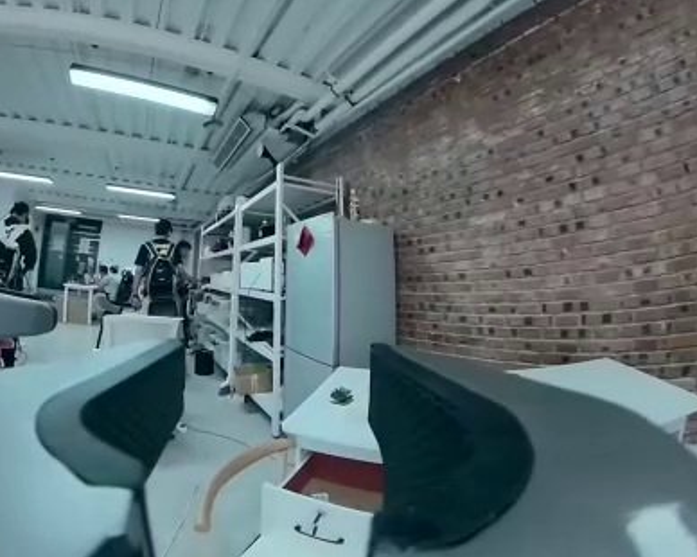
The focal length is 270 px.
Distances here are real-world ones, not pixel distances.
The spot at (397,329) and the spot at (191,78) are 255 centimeters apart.
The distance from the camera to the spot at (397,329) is 184 centimeters.
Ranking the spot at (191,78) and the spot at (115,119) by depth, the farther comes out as the spot at (115,119).
